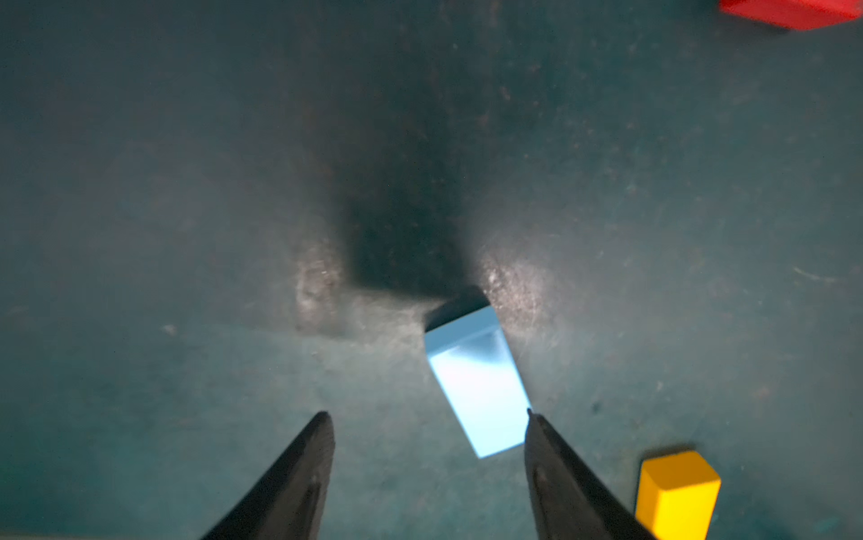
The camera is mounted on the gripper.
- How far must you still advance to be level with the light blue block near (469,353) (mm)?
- 18 mm
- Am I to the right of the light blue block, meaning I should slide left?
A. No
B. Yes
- A
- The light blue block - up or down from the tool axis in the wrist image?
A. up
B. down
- A
